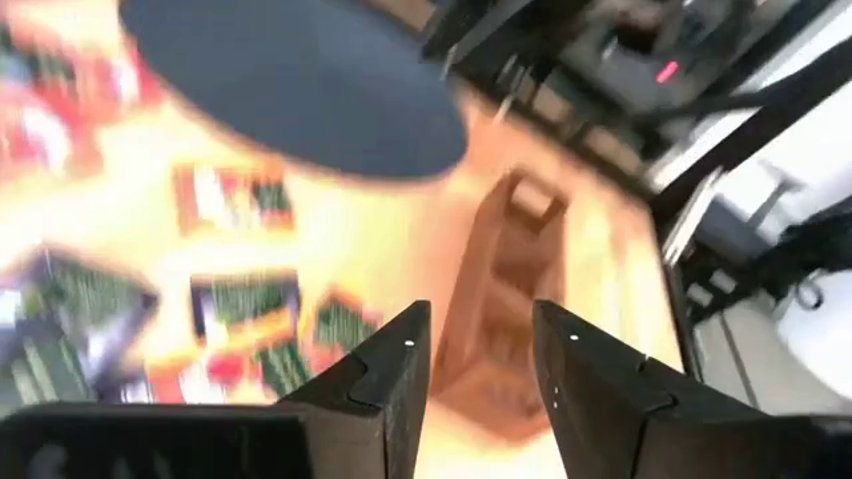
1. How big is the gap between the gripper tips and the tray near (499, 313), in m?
about 0.240 metres
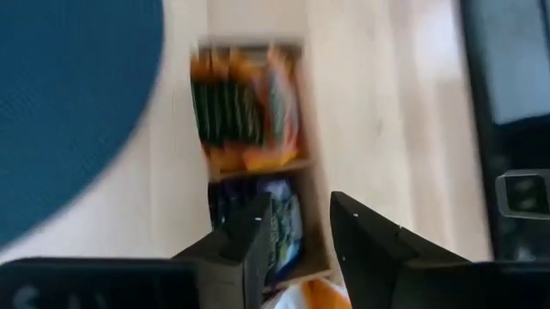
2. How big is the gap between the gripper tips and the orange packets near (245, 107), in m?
about 0.077 metres
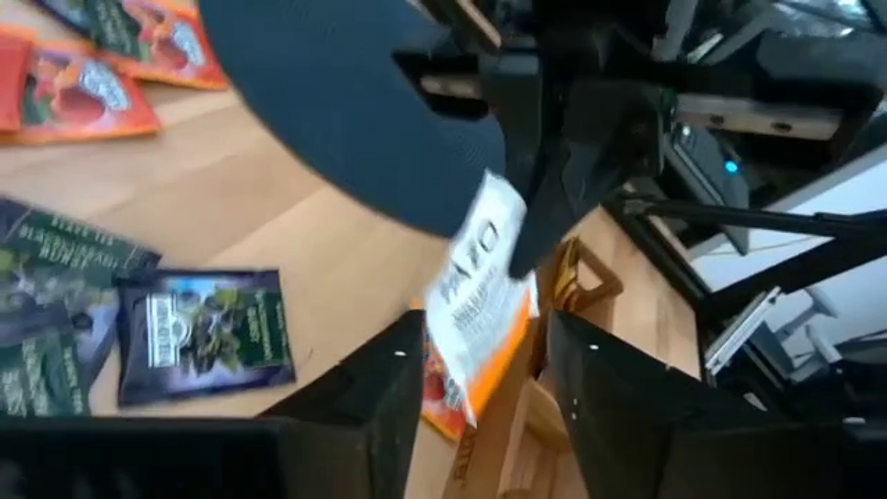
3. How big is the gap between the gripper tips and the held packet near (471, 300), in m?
about 0.043 metres
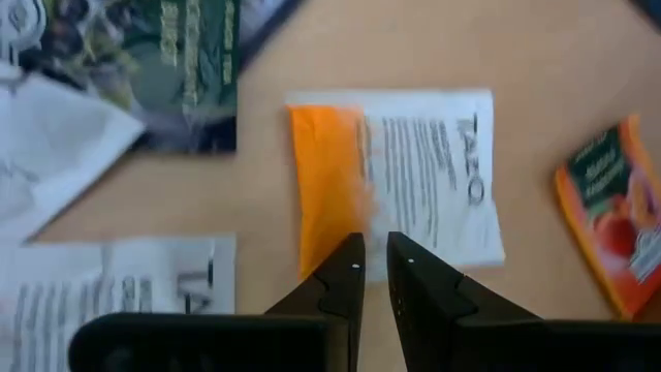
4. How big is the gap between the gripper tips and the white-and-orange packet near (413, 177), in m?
about 0.033 metres
